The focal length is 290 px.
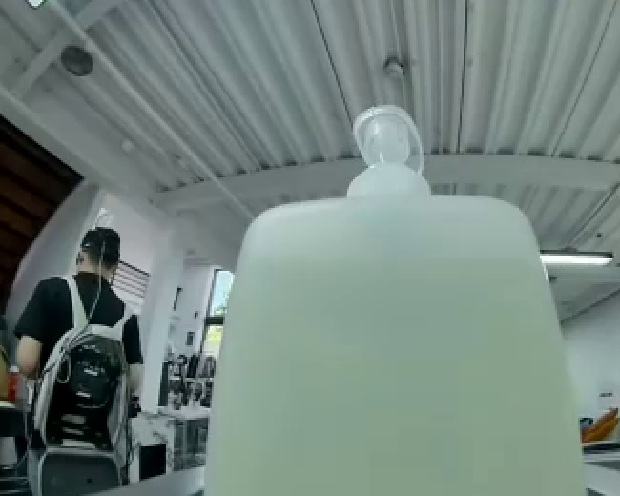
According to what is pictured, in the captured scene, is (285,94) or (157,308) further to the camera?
(157,308)

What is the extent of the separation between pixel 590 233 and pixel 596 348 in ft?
8.720

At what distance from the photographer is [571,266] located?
2.813m

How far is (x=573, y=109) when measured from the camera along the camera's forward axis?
130.0cm

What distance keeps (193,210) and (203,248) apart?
45.8 cm

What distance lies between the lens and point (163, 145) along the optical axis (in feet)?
7.968

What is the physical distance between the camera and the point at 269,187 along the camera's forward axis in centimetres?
249.4

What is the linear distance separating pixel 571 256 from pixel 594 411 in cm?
334.3

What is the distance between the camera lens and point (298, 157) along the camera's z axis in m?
2.364

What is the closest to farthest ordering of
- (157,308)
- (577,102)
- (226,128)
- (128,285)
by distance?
1. (577,102)
2. (226,128)
3. (157,308)
4. (128,285)

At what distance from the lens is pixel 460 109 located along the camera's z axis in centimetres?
164.9

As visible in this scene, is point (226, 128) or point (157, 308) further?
point (157, 308)

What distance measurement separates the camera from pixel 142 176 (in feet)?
9.089

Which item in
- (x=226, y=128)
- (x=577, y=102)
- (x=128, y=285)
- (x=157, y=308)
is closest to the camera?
(x=577, y=102)

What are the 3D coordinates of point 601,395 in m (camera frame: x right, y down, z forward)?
(4.567, 2.218, 2.630)

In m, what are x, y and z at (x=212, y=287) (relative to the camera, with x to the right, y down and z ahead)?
(-3.006, 1.123, 9.062)

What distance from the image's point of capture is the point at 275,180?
2485 mm

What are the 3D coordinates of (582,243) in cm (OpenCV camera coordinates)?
(305.8, -22.2, 239.1)

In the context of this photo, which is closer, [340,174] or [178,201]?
[340,174]

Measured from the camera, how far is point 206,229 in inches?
142.82

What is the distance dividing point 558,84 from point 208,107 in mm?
2206

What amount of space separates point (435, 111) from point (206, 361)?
8.639 m

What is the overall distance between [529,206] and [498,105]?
123.2 centimetres
